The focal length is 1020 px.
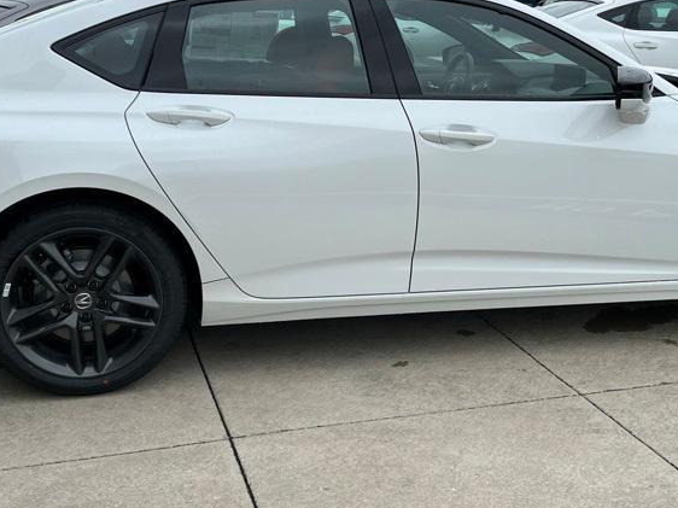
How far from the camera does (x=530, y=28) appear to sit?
13.6ft

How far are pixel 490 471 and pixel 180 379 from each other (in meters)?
1.40

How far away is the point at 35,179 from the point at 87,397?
88 centimetres

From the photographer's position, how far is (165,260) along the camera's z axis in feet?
12.4

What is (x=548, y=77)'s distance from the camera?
161 inches

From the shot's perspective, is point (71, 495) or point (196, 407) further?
point (196, 407)

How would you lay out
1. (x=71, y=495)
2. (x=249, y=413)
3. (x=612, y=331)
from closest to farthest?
(x=71, y=495) → (x=249, y=413) → (x=612, y=331)

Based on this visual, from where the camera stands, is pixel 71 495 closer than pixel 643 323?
Yes

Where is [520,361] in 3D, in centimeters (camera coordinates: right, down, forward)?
(76, 45, 426)

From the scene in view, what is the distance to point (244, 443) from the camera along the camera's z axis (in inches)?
139

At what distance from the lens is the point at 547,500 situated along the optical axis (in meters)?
3.11

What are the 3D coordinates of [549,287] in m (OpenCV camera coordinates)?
(0.86, 0.14, 4.15)

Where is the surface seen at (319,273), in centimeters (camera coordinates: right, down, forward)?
(-8, 7, 393)

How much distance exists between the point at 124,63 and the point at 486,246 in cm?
156

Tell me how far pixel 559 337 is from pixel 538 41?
1.33 metres

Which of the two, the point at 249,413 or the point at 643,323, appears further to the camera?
the point at 643,323

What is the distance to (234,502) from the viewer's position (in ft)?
10.3

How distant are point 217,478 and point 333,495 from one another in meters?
0.39

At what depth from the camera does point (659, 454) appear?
3399 millimetres

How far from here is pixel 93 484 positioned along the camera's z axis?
3255 mm

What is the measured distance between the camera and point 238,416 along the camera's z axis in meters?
3.75

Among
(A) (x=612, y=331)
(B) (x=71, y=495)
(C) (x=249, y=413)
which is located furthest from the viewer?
(A) (x=612, y=331)

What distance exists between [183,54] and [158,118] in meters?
0.29
